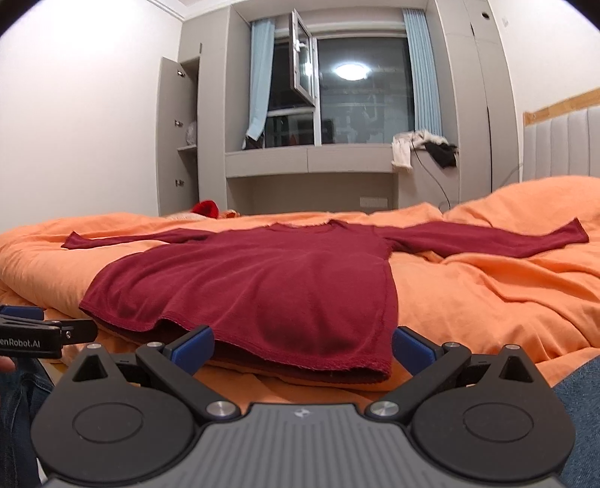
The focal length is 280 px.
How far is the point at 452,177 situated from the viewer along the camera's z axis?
1787mm

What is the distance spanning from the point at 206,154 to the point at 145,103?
0.755 m

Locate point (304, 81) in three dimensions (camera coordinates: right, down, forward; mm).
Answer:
(-11, -1695, 2203)

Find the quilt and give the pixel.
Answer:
(488,293)

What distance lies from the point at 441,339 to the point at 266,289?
17.6cm

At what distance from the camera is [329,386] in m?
0.240

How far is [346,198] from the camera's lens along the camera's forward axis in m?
2.516

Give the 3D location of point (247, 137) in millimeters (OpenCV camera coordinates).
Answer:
(-506, -1087, 2210)

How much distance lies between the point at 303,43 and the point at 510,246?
9.003ft

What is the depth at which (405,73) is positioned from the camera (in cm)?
236.4

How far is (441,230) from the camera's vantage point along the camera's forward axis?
527 millimetres

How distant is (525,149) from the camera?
1.172m

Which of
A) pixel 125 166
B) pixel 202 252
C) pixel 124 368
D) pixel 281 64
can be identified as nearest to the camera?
pixel 124 368

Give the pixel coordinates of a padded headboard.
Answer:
[563, 146]

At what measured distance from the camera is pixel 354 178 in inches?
96.53

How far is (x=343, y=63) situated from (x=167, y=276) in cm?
308.9

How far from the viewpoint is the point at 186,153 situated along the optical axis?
2.375 meters

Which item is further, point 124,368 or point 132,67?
point 132,67

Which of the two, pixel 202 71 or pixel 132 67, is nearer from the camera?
pixel 132 67

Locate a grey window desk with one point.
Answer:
[311, 161]
